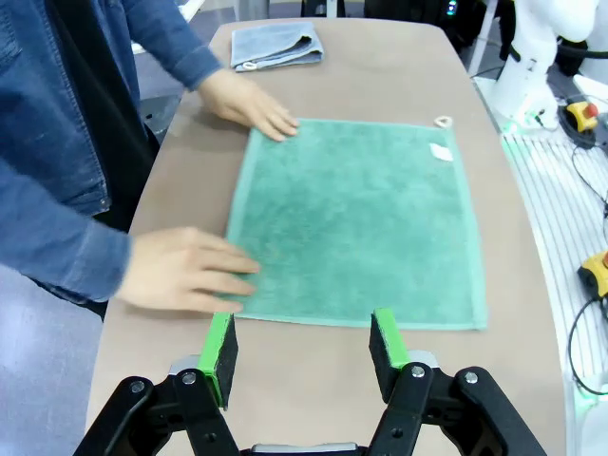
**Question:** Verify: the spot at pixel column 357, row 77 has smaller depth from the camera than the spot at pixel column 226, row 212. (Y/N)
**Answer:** N.

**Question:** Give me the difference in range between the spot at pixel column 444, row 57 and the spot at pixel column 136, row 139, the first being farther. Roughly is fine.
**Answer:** 0.21 metres.

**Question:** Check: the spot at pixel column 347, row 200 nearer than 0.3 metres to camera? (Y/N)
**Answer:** N.

